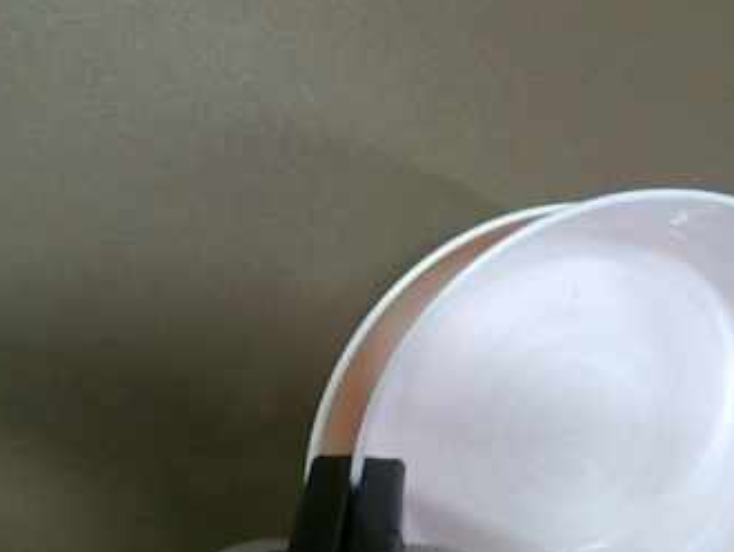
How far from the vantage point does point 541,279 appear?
0.198 metres

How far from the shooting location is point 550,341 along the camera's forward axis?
202 millimetres

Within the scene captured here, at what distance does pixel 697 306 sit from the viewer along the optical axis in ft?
0.644

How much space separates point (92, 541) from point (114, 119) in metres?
0.101

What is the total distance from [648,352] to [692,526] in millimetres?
42

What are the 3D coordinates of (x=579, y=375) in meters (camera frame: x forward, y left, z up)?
(0.204, -0.050, -0.023)

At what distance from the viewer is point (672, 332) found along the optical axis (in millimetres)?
200

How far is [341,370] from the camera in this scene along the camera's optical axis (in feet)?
0.693

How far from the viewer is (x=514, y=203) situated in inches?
8.86

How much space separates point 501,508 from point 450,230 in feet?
0.225

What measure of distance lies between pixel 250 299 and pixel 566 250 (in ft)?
0.255

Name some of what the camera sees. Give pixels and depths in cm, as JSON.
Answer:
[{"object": "pink bowl", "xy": [648, 419], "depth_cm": 20.6}]

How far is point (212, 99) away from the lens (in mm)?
208

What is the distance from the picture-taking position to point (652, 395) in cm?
20.5

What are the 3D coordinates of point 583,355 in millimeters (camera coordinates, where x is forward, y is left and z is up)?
(203, -51, -18)

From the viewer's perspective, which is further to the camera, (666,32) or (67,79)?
(666,32)

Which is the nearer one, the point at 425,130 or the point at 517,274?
the point at 517,274
